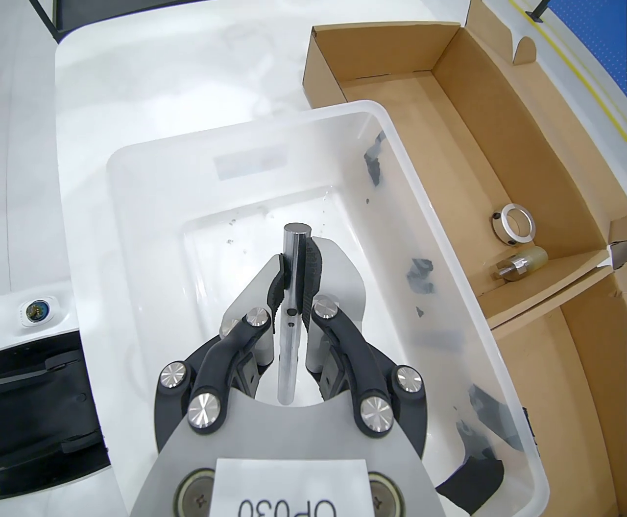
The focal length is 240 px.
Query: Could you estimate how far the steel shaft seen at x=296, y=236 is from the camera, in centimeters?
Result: About 11.4 centimeters.
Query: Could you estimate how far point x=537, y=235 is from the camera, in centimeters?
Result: About 26.7 centimeters.
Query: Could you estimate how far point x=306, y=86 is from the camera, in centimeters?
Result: About 28.9 centimeters.
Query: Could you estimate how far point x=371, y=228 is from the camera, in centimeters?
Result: About 23.5 centimeters.
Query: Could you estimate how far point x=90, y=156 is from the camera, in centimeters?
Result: About 25.0 centimeters.
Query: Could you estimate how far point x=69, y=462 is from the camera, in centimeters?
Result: About 43.3 centimeters.
